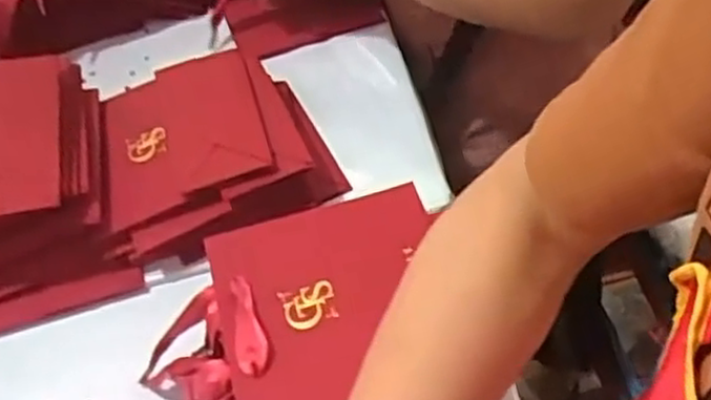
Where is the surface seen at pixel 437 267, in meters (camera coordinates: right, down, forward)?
(0.036, 0.028, 0.325)

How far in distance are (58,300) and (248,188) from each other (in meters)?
0.16

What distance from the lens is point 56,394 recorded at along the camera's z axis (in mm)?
547

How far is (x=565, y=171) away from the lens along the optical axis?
0.30 meters

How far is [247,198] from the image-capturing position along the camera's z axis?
572mm

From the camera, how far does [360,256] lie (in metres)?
0.48

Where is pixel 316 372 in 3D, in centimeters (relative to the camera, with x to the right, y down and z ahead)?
(-2.0, 9.7, 44.3)

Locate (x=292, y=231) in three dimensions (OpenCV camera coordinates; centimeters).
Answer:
(-3.8, 2.0, 50.0)

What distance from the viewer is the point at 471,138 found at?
77.2 cm

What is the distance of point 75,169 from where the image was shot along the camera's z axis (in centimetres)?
57.7

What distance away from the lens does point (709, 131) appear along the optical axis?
0.24 meters

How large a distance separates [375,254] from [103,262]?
8.64 inches

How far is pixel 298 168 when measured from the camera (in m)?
0.57

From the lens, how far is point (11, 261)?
0.57 m
